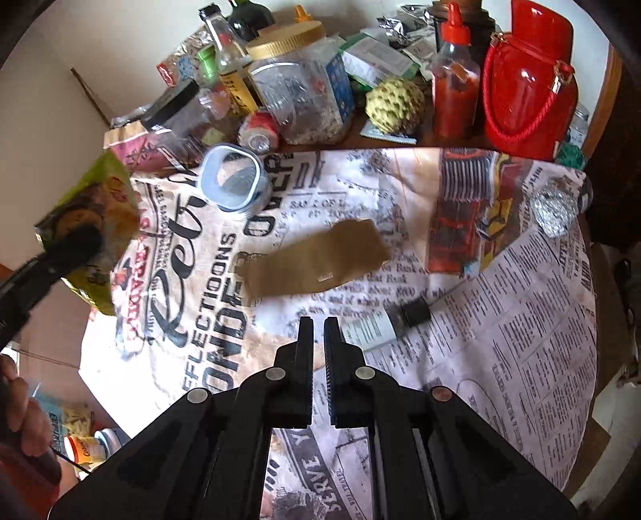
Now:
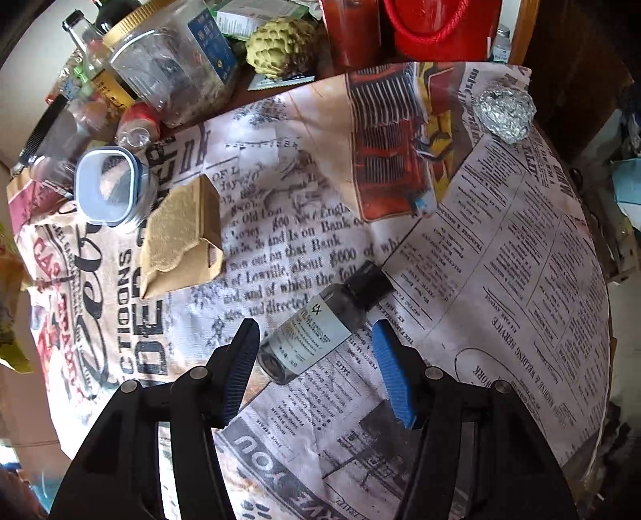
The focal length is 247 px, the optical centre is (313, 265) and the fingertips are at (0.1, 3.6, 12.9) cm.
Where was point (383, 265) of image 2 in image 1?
[430, 305]
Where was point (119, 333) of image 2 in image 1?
[204, 296]
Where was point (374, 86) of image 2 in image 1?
[460, 164]
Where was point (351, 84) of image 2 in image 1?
[443, 158]
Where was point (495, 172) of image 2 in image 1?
[530, 258]
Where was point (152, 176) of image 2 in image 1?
[268, 182]
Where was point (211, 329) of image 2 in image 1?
[295, 315]
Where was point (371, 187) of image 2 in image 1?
[437, 248]
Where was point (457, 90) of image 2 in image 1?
[522, 181]
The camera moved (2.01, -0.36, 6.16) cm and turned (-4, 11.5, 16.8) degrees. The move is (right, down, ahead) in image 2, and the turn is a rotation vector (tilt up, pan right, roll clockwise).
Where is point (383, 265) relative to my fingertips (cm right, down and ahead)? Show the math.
Match in image 1: (430, 305)
Lens distortion: small
Without the rotation = (430, 305) rotated by (4, -11.5, -16.8) degrees = (378, 260)
Disparity in x = 378 - 383 = -5 px, too small to triangulate
Depth ~ 13.7 cm
Right of the camera = (x - centre x) * depth / focal length = (383 - 313) * 13.7 / 247 = 3.9 cm
Down from the camera = (y - centre y) * depth / focal length = (265 - 265) * 13.7 / 247 = 0.0 cm
Offset = (right, down, depth) - fingertips = (3.9, 0.0, 13.7) - (0.1, 3.6, 12.9) = (3.8, -3.6, 0.8) cm
Would the fingertips close on that exact spot? no
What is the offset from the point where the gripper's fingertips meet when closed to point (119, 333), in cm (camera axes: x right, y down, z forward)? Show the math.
Match in image 1: (204, 296)
Lens distortion: too large to triangulate
Depth ~ 16.4 cm
Right of the camera ~ -17.4 cm
Down from the camera ~ 6.1 cm
Offset = (right, down, depth) - fingertips = (-17.4, 6.1, 16.4) - (0.1, 3.6, 12.9) = (-17.5, 2.5, 3.5) cm
Would the fingertips close on that exact spot? no
